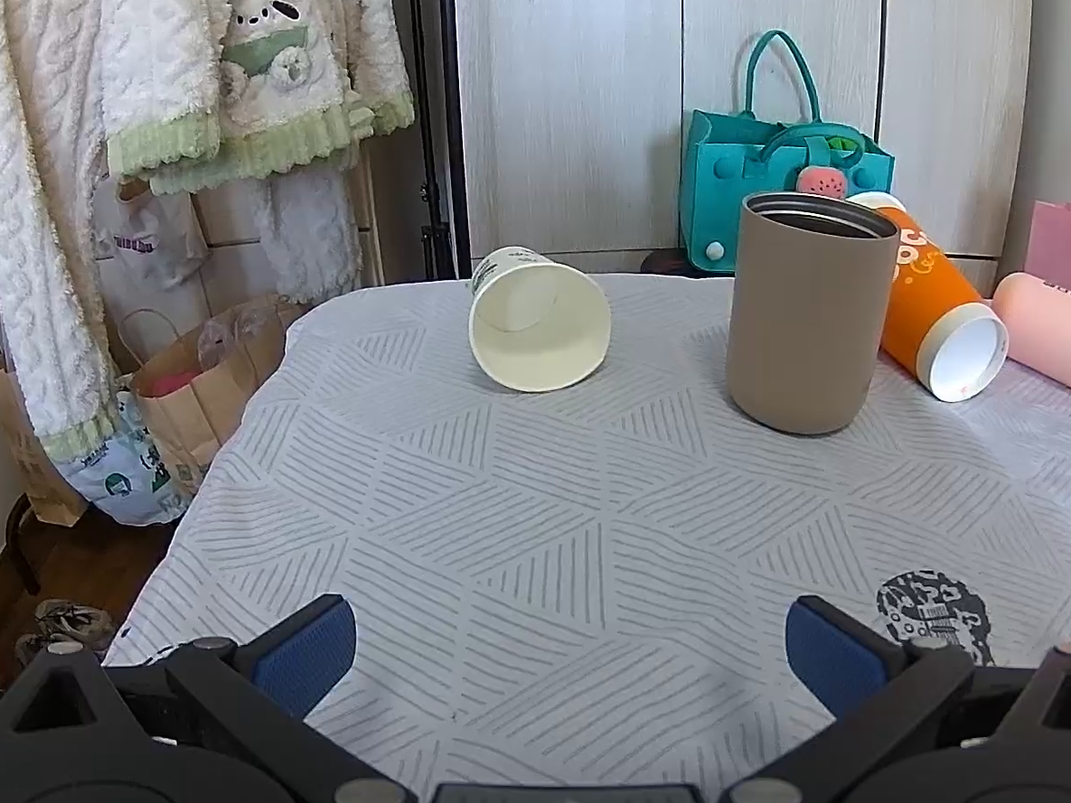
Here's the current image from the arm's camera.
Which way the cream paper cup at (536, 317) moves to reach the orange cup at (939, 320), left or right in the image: right.
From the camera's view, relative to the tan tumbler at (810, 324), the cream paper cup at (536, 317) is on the left.
